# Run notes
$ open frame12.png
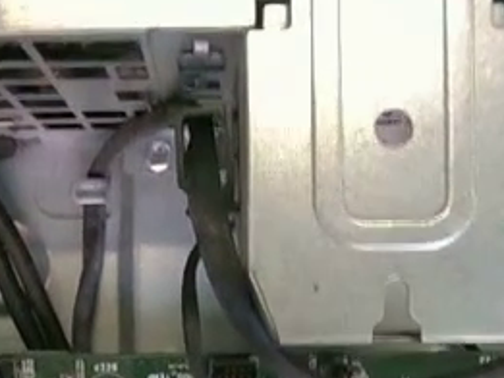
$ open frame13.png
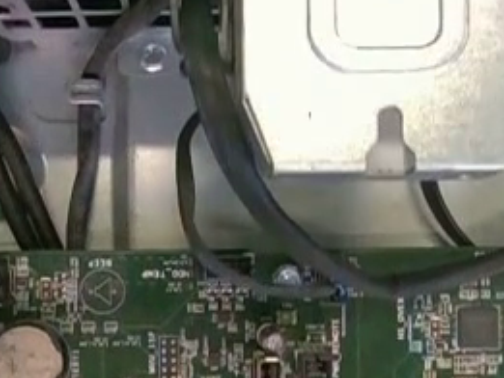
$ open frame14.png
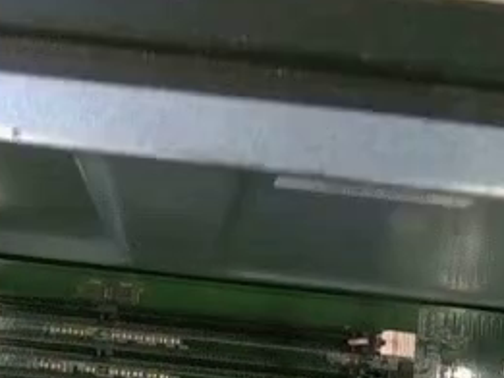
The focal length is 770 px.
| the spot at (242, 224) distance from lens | 5.8 inches |
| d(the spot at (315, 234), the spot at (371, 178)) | 3.2 inches |
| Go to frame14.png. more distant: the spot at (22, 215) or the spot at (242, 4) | the spot at (22, 215) |
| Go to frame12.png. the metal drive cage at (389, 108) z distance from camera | 5.2 inches |
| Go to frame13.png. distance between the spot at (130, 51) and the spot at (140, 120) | 0.8 inches |
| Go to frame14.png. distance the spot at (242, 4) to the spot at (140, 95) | 0.5 inches |
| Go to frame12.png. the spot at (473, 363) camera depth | 8.3 inches |
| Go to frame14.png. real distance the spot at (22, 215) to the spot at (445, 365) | 5.0 inches |
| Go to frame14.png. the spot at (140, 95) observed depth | 2.8 inches |
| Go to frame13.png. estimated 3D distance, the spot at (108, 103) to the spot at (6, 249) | 2.1 inches |
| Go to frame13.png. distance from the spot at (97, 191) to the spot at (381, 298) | 3.4 inches |
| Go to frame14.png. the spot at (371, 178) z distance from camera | 2.9 inches |
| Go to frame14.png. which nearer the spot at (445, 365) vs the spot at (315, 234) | the spot at (315, 234) |
